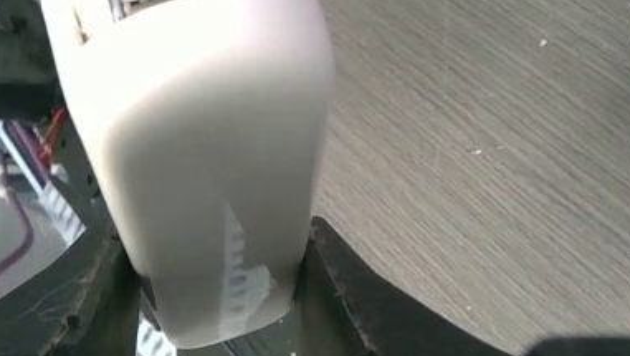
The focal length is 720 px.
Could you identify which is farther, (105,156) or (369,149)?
(369,149)

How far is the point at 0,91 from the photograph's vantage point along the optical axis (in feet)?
1.517

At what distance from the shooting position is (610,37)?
303 millimetres

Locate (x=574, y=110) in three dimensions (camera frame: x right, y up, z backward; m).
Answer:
(0.108, 0.029, -0.314)

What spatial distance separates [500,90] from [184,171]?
274 mm

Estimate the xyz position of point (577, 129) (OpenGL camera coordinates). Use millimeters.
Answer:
(109, 21, -314)

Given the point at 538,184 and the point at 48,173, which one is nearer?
the point at 538,184

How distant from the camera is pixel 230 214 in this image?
9.1 centimetres

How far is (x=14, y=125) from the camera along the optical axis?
55.6 cm

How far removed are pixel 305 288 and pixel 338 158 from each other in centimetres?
26.0

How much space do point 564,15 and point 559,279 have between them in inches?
4.42

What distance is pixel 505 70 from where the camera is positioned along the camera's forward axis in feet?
1.079

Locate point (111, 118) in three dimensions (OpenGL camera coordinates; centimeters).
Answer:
(-1.9, 0.6, -6.6)

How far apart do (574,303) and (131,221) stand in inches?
10.66

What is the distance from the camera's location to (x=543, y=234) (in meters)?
0.324

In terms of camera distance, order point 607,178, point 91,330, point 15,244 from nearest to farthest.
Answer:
point 91,330 < point 607,178 < point 15,244

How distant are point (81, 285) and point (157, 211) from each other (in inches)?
0.80

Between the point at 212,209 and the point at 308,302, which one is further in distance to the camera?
the point at 308,302

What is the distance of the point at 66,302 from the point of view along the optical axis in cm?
9.0

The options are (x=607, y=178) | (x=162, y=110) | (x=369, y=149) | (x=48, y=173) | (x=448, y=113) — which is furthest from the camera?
(x=48, y=173)

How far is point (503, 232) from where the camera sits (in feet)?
1.096

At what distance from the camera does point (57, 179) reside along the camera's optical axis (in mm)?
519

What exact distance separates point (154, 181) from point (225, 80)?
0.017 metres
